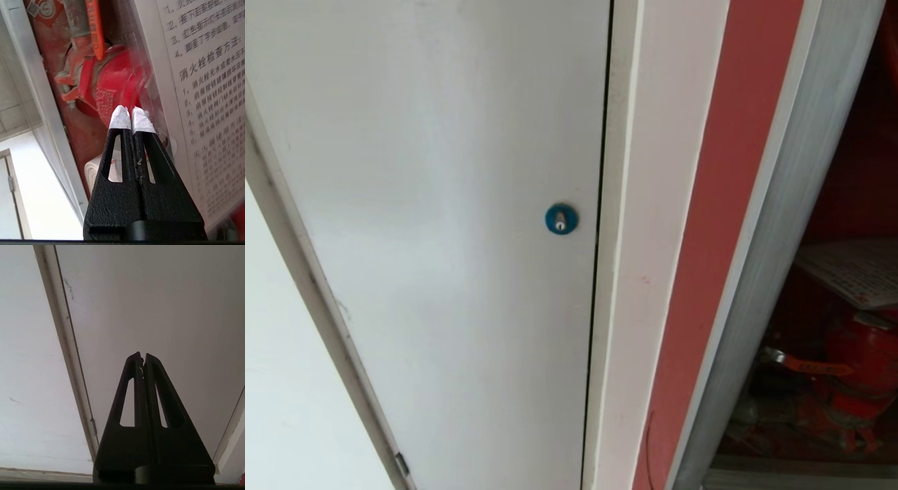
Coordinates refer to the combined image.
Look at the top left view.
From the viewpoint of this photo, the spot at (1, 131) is 138.4cm away.
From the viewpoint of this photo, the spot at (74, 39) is 31.1cm away.
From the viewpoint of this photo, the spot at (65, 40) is 33.1cm away.
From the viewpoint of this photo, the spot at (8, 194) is 87.6cm away.
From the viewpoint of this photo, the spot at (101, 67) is 26.1cm away.
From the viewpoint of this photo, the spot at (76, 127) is 39.5cm away.
